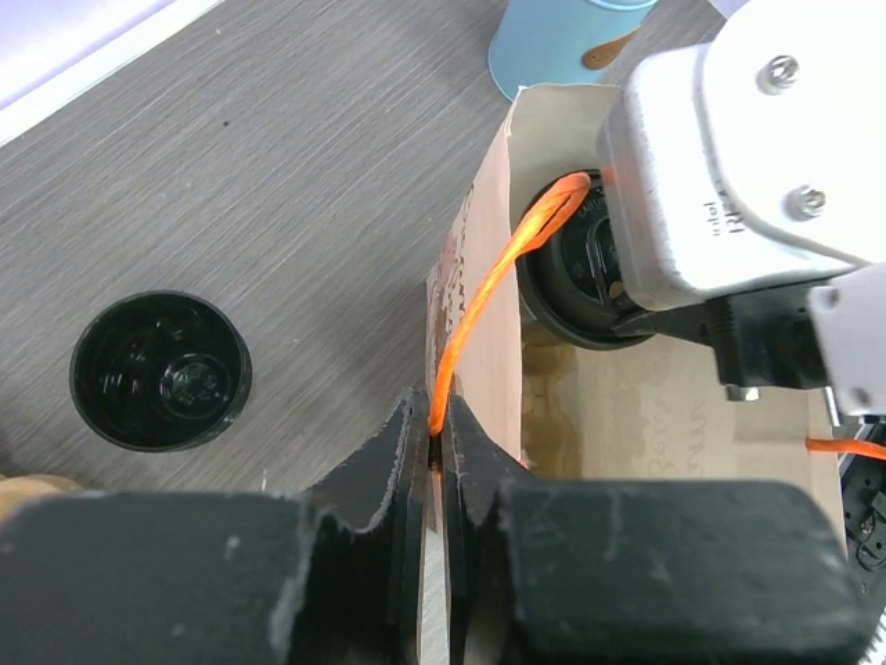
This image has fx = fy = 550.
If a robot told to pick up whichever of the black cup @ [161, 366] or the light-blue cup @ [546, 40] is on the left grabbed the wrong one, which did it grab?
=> The light-blue cup
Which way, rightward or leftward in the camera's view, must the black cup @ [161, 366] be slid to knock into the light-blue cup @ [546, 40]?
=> Rightward
